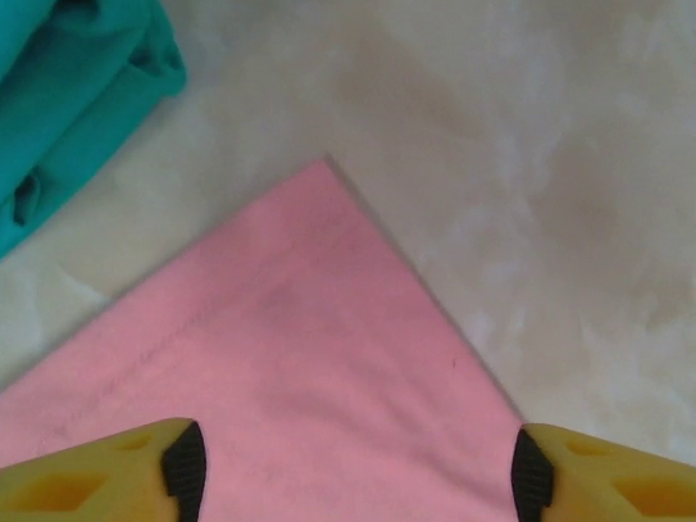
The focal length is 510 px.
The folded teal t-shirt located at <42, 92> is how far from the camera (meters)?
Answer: 0.093
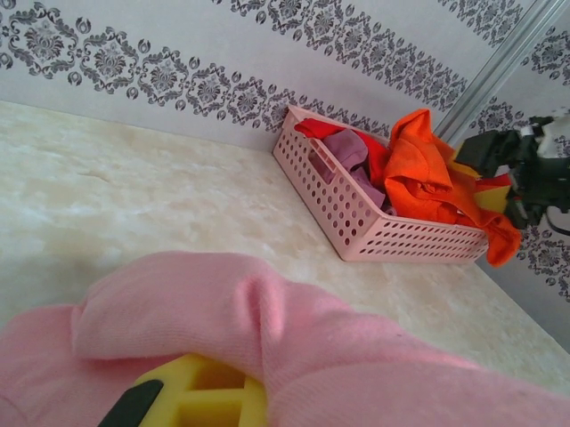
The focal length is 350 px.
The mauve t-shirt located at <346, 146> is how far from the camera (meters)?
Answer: 0.434
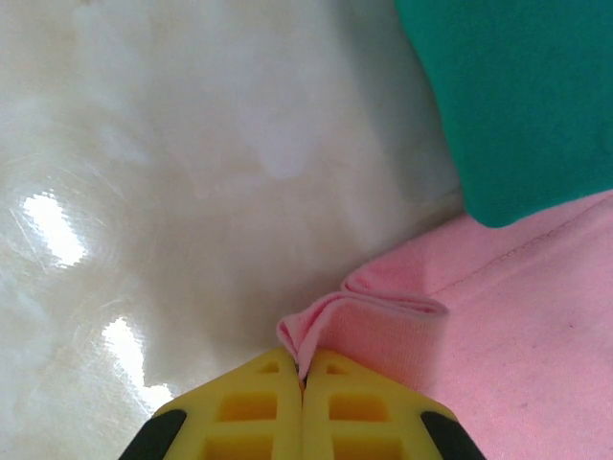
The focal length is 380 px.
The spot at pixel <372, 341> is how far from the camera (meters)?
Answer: 0.099
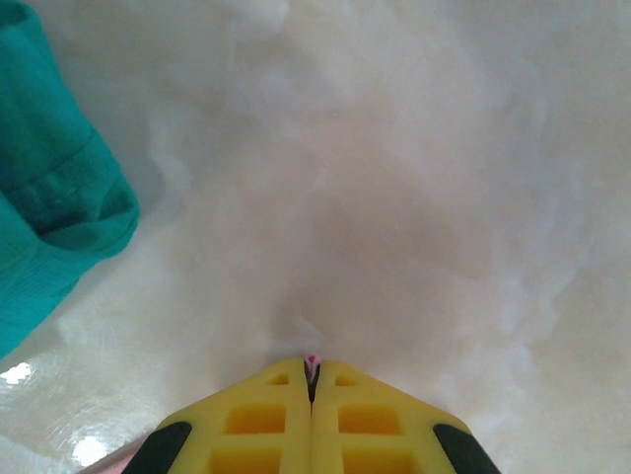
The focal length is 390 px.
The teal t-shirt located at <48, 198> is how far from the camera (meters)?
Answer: 0.069
